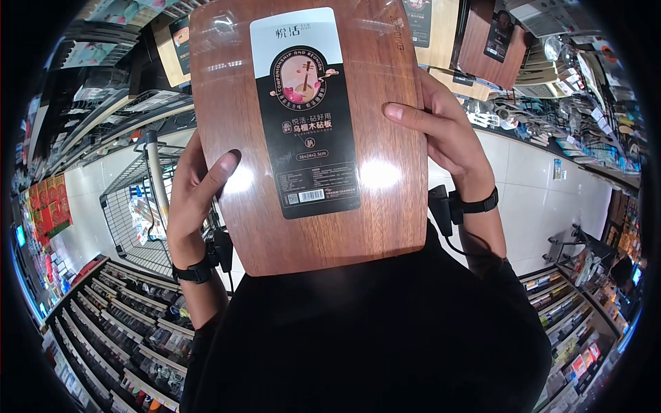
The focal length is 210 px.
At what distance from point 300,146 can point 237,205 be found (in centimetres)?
9.5

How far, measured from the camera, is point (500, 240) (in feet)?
0.86

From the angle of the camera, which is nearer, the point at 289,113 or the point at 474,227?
the point at 289,113

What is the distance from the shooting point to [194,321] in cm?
27.5

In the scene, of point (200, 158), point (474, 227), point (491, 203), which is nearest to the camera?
point (200, 158)

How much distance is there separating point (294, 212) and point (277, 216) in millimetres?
20

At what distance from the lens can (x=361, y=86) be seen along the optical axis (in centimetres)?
17.7

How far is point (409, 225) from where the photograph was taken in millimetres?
243

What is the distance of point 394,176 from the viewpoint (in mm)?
217

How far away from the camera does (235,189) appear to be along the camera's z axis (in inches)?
8.30

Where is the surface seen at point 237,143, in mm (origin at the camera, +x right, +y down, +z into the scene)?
(-98, -70, 191)

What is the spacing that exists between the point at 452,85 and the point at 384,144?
702 mm

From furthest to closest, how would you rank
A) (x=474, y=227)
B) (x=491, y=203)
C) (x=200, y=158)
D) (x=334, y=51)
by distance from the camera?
(x=474, y=227)
(x=491, y=203)
(x=200, y=158)
(x=334, y=51)

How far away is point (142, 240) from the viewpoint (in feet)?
2.43

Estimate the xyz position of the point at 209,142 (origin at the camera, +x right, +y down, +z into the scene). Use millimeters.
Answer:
(-131, -74, 187)

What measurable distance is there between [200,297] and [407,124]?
0.36 meters

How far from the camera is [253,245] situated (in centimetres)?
24.0

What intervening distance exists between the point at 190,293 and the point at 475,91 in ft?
3.50

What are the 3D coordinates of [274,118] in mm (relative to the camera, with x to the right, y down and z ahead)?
(-57, -91, 185)

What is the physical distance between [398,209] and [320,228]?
0.09m

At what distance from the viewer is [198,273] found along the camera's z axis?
248 millimetres

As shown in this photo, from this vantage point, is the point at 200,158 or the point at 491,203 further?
the point at 491,203

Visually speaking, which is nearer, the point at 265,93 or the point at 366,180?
the point at 265,93
